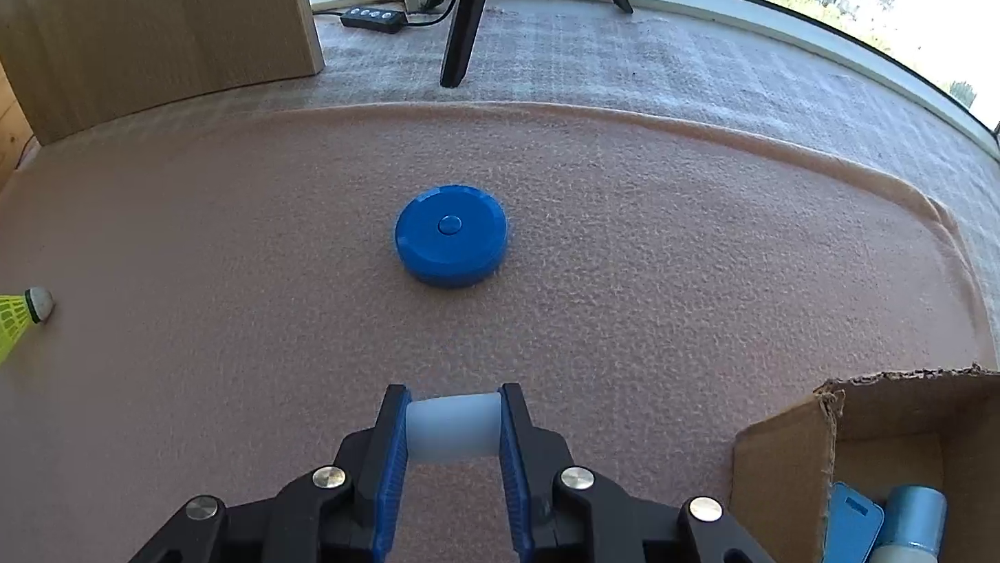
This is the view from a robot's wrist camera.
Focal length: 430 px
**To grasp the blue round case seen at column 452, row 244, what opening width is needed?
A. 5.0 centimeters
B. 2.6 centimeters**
A. 5.0 centimeters

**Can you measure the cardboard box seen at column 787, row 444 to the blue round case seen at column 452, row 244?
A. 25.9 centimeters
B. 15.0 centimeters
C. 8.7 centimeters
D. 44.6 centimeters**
B. 15.0 centimeters

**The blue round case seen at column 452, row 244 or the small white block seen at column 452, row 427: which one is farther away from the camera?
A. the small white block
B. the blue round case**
B. the blue round case

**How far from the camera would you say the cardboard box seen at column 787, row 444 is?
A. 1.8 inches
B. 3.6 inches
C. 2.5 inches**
B. 3.6 inches

